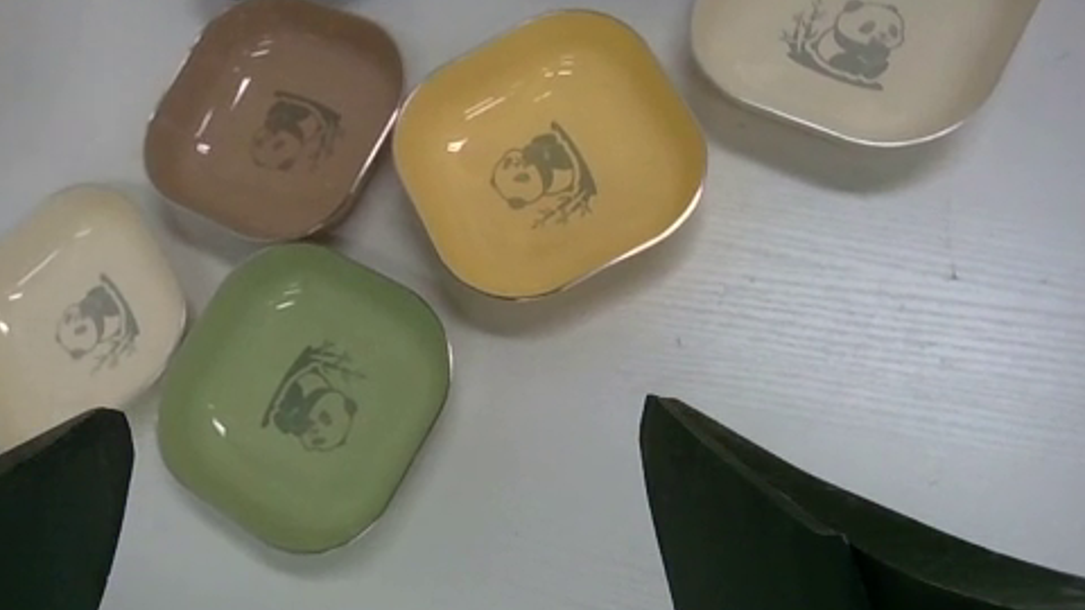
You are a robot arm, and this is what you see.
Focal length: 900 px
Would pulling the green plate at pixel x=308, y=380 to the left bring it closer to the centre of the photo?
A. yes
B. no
B
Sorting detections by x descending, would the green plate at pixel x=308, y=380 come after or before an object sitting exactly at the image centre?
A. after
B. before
A
